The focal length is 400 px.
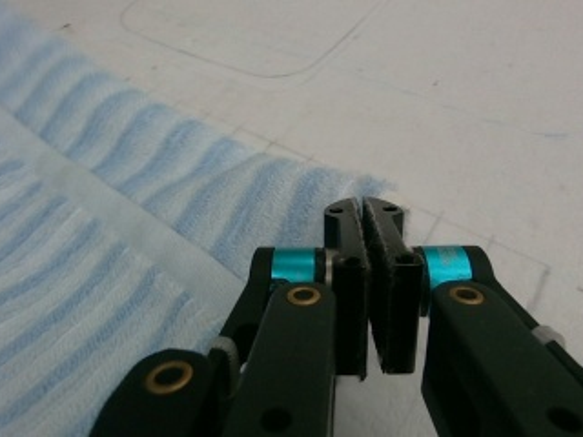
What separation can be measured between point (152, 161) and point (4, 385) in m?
0.096

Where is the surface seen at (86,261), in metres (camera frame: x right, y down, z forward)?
(-0.076, 0.016, 0.152)

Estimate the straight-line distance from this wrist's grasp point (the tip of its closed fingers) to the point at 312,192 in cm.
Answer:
4.2

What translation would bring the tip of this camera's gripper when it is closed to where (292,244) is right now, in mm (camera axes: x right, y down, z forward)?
(-16, 2, 22)

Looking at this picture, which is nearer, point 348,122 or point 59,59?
point 348,122

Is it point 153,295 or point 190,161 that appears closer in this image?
point 153,295

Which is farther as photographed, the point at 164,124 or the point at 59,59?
the point at 59,59

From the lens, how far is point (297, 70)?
7.99 inches

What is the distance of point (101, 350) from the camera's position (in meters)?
0.131

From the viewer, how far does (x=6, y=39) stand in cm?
25.3

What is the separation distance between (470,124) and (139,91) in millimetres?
163

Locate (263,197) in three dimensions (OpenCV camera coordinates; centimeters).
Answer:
(-1.1, -0.8, 15.4)

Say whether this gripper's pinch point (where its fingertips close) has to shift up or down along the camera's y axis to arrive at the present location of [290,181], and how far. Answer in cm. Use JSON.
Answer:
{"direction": "up", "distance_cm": 2.1}

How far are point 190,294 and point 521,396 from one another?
0.367 feet

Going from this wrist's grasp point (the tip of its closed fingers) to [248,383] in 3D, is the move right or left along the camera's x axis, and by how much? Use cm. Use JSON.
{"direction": "left", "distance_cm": 2.2}

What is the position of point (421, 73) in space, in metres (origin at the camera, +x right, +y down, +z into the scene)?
(0.065, -0.072, 0.191)

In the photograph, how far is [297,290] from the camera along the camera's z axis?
7.1 cm

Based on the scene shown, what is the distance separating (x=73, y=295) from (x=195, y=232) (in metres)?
0.047

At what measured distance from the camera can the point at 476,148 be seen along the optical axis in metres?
0.160

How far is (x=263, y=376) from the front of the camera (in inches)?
2.03

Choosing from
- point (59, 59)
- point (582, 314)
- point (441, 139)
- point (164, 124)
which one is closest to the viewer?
point (582, 314)

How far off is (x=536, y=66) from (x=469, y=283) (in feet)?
0.554

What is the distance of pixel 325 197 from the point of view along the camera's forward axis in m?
0.146

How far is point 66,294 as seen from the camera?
0.145m

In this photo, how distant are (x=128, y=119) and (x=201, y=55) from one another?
0.056 meters

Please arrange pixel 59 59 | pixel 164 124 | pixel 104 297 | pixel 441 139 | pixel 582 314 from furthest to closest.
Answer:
pixel 59 59 → pixel 164 124 → pixel 441 139 → pixel 104 297 → pixel 582 314

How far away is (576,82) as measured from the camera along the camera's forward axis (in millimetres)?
176
